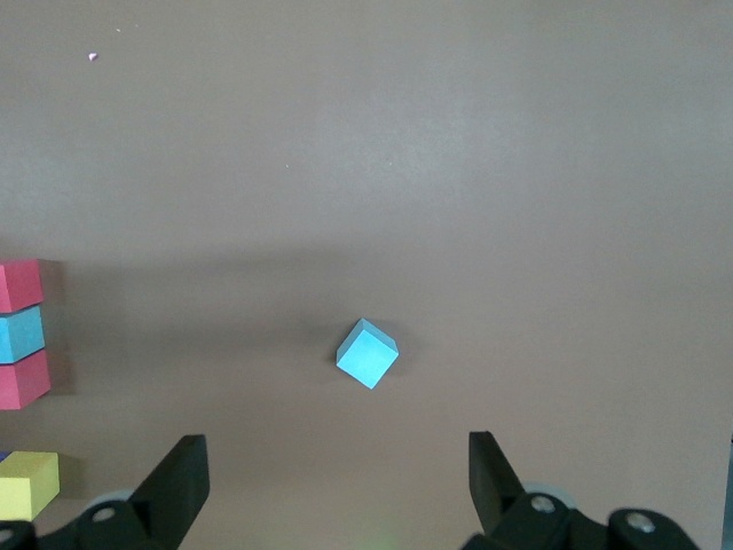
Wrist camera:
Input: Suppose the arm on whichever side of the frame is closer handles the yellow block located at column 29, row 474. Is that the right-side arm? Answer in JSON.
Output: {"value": "no"}
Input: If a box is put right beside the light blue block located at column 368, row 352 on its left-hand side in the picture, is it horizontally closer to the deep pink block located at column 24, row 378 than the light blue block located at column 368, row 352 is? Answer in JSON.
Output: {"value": "yes"}
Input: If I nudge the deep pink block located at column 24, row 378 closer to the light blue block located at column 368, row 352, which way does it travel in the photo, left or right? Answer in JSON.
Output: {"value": "right"}
